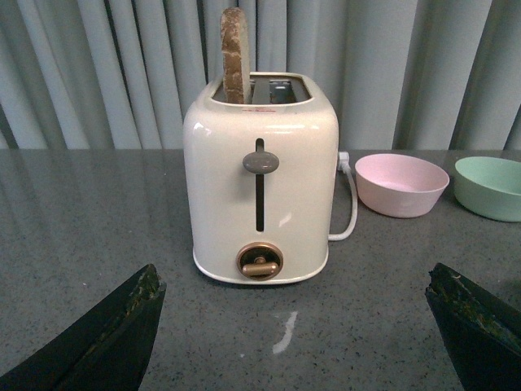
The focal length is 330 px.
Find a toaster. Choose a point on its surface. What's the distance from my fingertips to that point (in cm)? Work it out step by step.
Where the fingertips would meet: at (288, 268), depth ≈ 10.2 cm
Toaster: at (261, 156), depth ≈ 21.2 cm
Ahead = object depth − fingertip depth = 21.2 − 10.2 = 11.0 cm
Right of the fingertips ≈ -0.8 cm
Down from the fingertips ≈ -5.0 cm
Total distance = √(ahead² + right² + down²) = √(11.0² + (-0.8)² + (-5.0)²) = 12.1 cm
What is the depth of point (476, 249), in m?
0.357
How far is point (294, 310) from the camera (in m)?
0.280
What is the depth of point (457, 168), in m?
0.444
